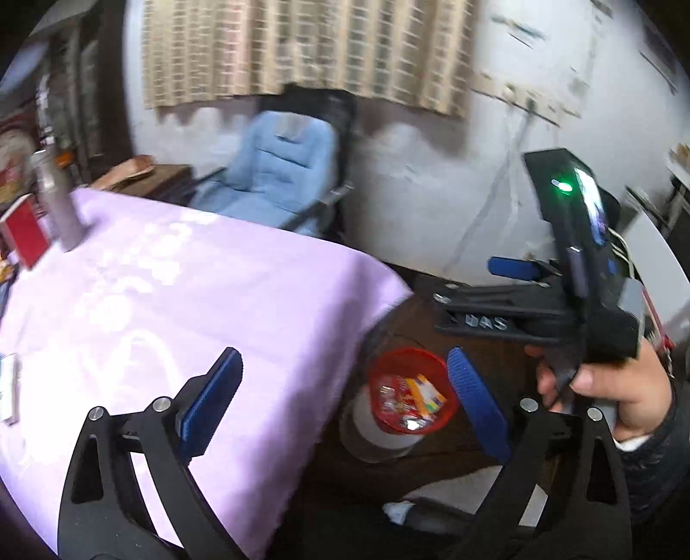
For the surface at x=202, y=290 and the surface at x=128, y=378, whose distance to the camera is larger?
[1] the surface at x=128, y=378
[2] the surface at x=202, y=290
[2]

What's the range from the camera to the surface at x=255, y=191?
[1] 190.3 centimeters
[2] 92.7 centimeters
[2]

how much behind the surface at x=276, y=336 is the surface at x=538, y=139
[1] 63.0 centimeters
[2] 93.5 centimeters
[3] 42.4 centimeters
[3]

